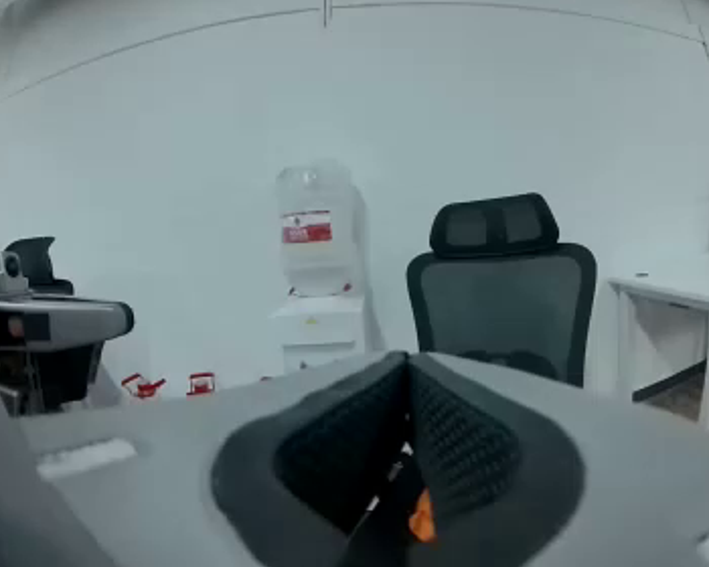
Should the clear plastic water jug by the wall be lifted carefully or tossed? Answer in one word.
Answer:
Carefully
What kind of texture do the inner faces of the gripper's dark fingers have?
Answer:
A bumpy, woven-looking grid
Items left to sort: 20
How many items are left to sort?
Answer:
20 items
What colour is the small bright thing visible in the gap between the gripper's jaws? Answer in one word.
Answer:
Orange
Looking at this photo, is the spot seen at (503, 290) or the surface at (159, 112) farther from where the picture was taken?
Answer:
surface at (159, 112)
